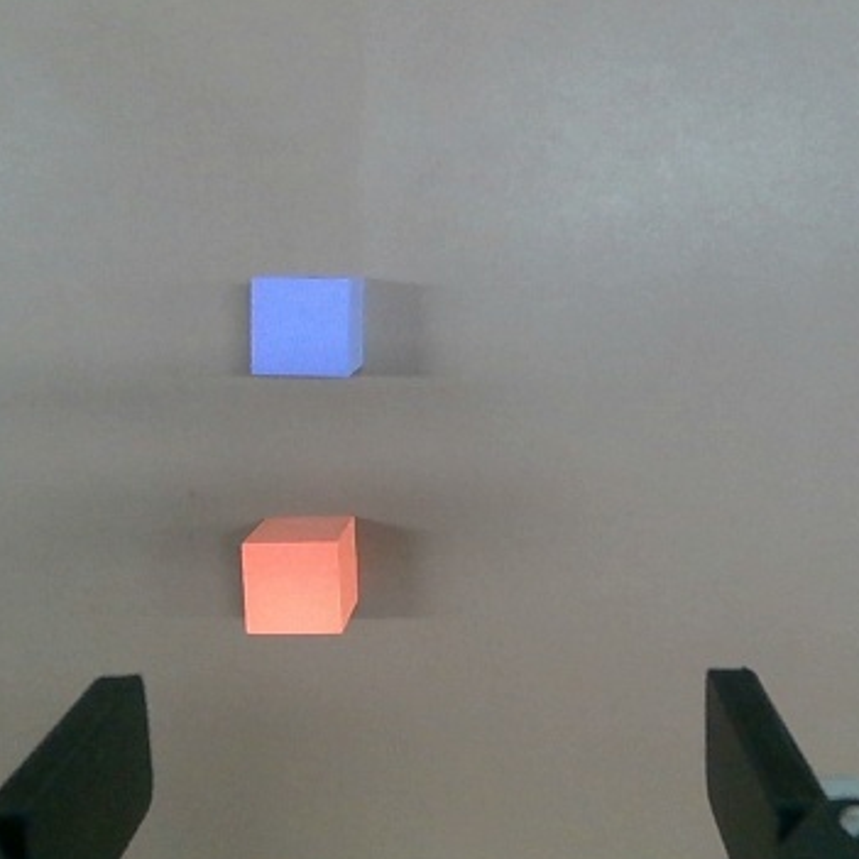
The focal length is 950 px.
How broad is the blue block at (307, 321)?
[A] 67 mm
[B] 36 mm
A

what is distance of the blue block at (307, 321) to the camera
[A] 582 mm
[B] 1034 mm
A

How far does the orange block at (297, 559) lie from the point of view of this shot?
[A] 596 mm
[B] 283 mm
A

